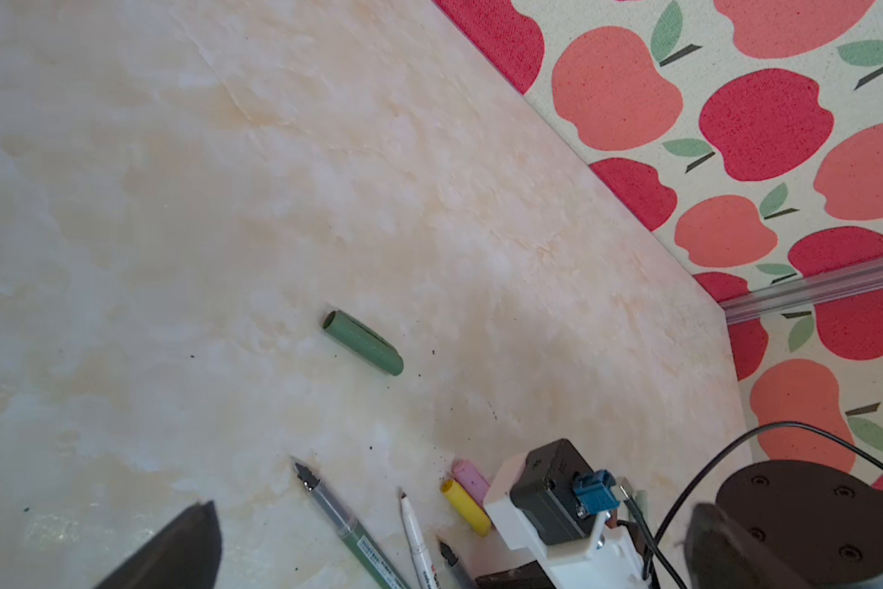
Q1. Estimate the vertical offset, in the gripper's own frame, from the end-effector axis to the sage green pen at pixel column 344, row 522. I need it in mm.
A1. down: 145

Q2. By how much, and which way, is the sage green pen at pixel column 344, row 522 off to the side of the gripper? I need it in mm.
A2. left: 54

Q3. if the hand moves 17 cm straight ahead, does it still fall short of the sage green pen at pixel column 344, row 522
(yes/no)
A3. no

